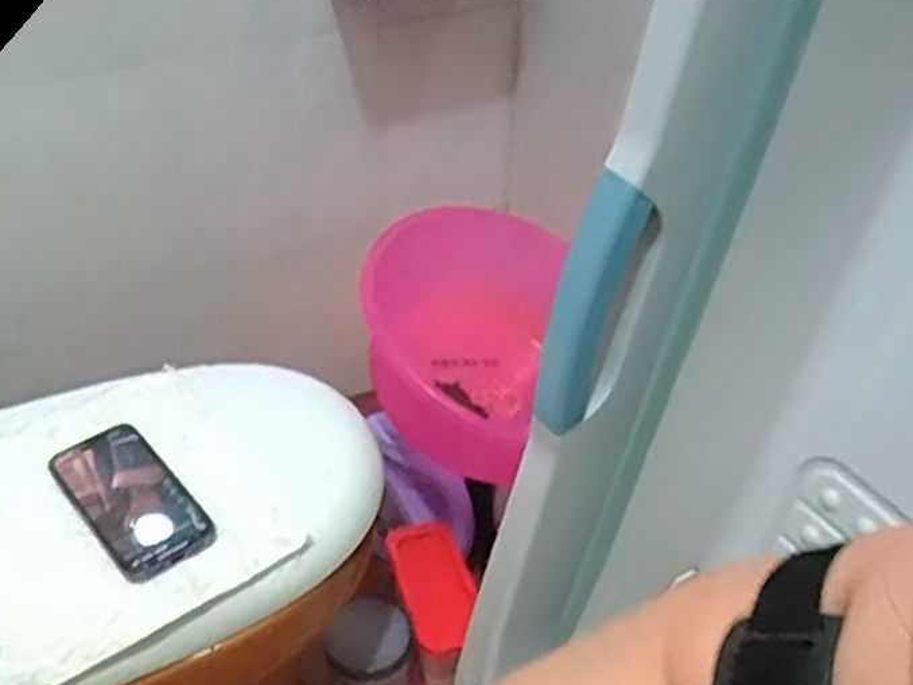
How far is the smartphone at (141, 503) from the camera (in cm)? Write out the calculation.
Edges: (85, 439), (177, 565)
True size parallel to the image plane: about 12.9 cm
Size in pixels = sqrt((177 - 85)^2 + (565 - 439)^2) = 156 px
Focal length: about 960 px
Depth = focal length * true size / size in pixels = 960 * 12.9 / 156 = 79.4 cm
